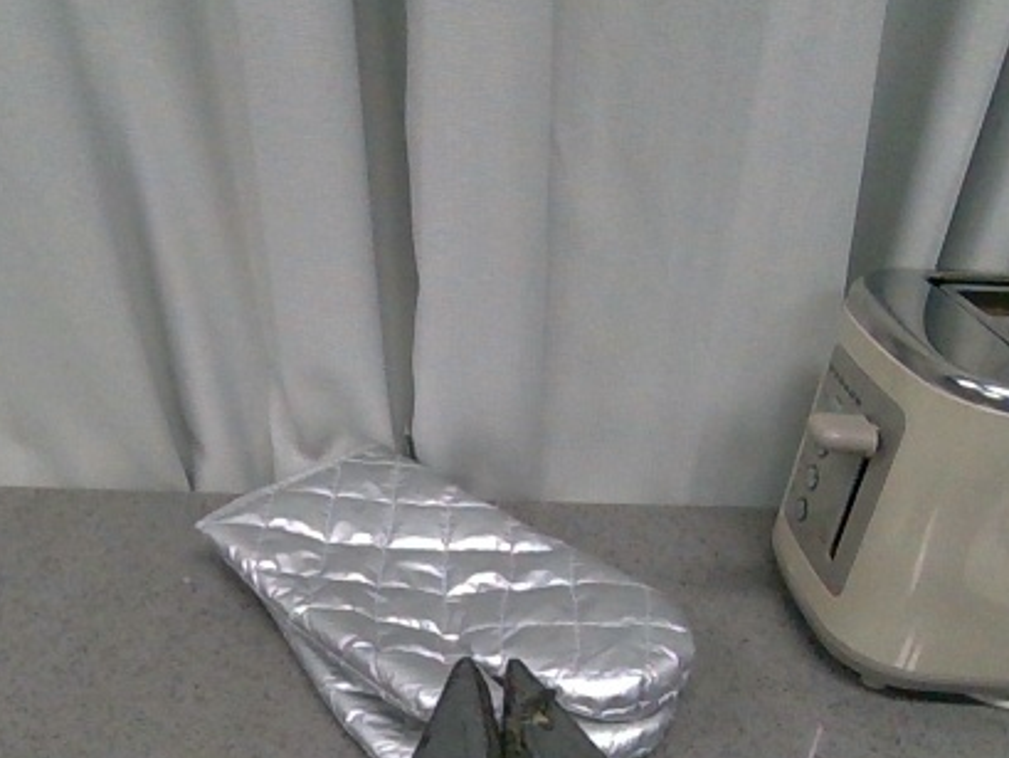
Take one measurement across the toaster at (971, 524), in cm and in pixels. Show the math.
Actual size ≈ 23.2 cm
Edge pixels: (971, 275), (971, 692)
Size in pixels = 692 - 275 = 417 px
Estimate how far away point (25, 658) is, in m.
0.533
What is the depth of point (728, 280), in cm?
58.9
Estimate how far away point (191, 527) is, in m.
0.647
